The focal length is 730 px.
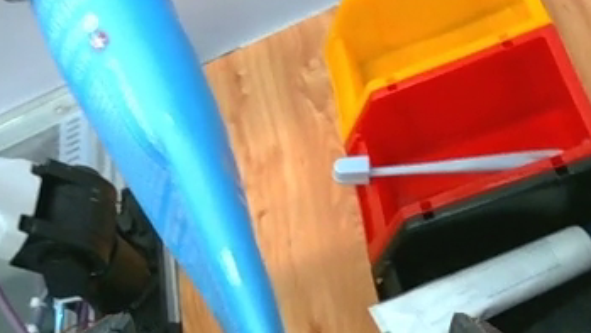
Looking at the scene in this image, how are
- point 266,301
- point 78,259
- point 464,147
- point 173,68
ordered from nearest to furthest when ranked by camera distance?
point 266,301 < point 173,68 < point 78,259 < point 464,147

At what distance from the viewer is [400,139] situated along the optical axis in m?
0.586

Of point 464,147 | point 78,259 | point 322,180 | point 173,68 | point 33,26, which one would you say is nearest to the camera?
point 173,68

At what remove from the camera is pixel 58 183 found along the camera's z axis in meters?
0.547

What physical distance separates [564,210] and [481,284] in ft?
0.247

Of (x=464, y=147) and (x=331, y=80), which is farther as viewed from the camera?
(x=331, y=80)

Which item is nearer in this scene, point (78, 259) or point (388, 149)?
point (78, 259)

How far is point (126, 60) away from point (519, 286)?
1.292 ft

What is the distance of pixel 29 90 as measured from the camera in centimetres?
85.6

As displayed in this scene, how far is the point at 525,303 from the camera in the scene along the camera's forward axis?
0.503m

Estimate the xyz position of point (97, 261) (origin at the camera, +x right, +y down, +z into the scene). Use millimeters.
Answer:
(-151, 73, 548)

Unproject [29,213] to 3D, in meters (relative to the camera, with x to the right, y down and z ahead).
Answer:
(-0.191, 0.035, 0.522)

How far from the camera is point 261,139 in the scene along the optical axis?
0.699 meters

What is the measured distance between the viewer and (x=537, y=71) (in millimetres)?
556

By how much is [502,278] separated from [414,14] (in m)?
0.266

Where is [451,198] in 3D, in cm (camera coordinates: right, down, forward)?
(10.4, 2.2, 48.8)

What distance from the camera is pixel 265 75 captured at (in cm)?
74.7

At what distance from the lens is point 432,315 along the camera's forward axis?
1.559 feet

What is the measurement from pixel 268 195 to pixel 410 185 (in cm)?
13.6

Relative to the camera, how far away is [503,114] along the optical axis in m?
0.580

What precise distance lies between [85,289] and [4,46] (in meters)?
0.363

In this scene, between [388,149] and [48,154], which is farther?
[48,154]

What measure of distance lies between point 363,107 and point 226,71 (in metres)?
0.238
